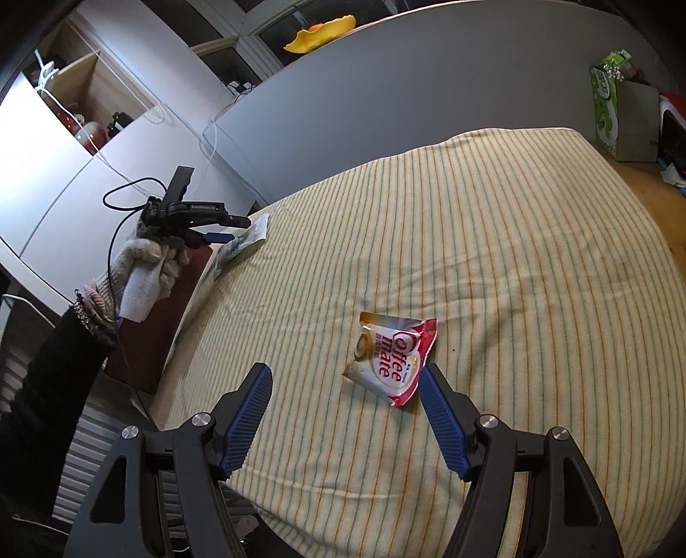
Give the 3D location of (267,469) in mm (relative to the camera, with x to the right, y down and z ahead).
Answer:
(-62, 140, 174)

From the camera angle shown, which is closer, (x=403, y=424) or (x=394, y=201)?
(x=403, y=424)

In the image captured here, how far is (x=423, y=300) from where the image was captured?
189mm

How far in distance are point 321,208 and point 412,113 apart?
443 millimetres

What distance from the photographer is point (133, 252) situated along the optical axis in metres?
0.266

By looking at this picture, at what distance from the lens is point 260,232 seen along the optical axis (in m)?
0.377

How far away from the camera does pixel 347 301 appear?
0.225 m

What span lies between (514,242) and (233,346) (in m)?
0.296

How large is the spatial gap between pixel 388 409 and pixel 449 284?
0.320ft

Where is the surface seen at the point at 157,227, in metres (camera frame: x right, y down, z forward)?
(-0.252, -0.092, 0.282)

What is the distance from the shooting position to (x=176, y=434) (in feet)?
0.202

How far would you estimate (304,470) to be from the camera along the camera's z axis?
161 millimetres

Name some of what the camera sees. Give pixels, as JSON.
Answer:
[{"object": "green tissue box", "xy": [607, 107]}]

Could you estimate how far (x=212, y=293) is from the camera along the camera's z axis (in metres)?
0.379

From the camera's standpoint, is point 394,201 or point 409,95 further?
point 409,95

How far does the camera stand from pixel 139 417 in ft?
1.634

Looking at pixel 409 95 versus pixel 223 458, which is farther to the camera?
pixel 409 95
